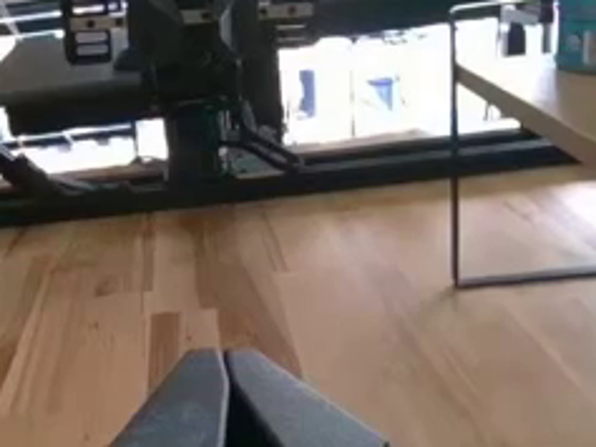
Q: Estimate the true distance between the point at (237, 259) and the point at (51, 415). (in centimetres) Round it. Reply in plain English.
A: The distance is about 23cm.
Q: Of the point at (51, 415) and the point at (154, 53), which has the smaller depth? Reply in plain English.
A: The point at (51, 415) is closer to the camera.
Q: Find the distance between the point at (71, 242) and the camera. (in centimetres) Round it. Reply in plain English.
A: It's 69cm away.
